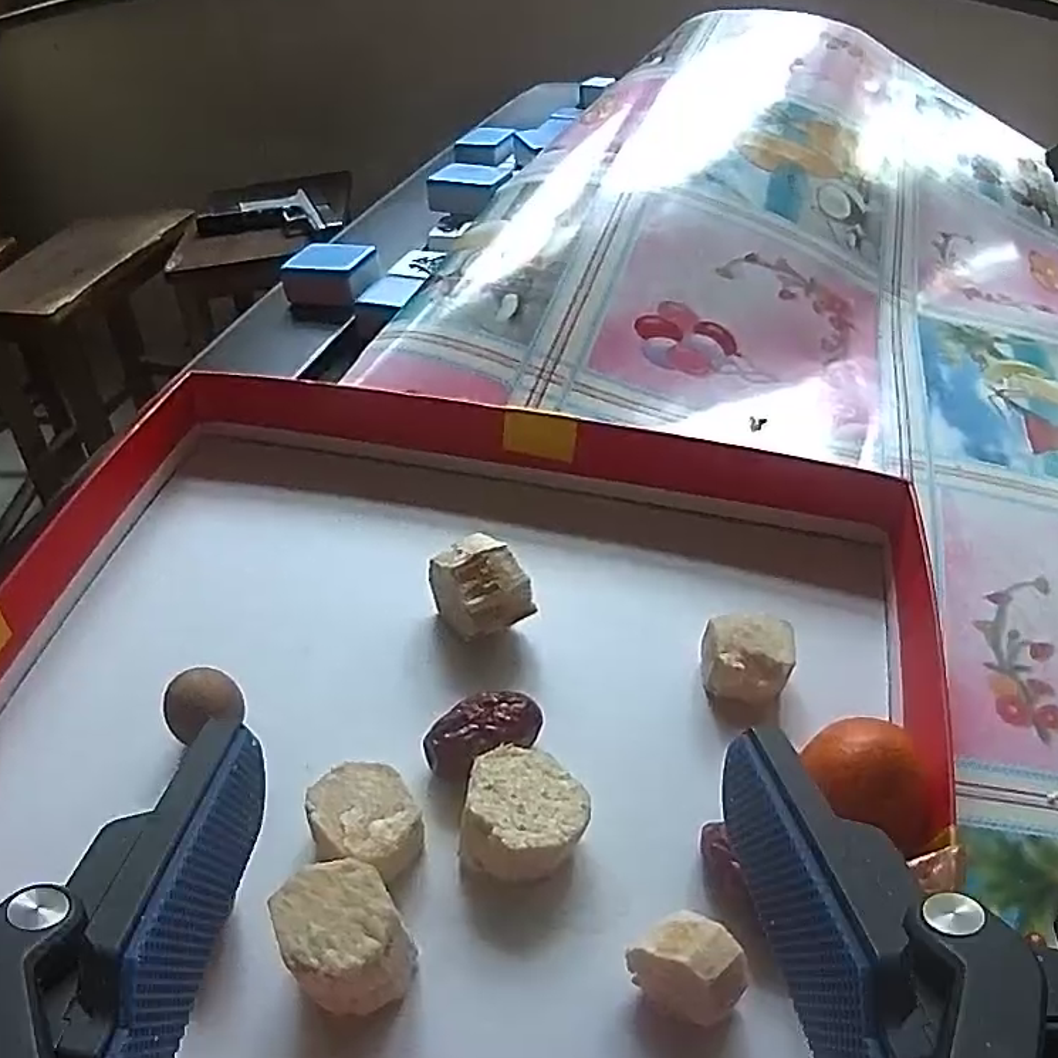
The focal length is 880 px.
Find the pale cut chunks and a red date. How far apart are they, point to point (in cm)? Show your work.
Pale cut chunks: at (524, 813), depth: about 19.1 cm
Red date: at (484, 730), depth: about 21.0 cm
Offset across the image: about 1.8 cm
Depth offset = 21.0 - 19.1 = 1.9 cm
Distance = sqrt(offset across the image^2 + depth offset^2) = sqrt(1.8^2 + 1.9^2) = 2.6 cm
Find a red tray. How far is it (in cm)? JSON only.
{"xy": [531, 432], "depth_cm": 29.2}
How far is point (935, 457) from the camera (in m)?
0.32
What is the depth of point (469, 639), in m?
0.25
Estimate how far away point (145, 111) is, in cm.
149.2
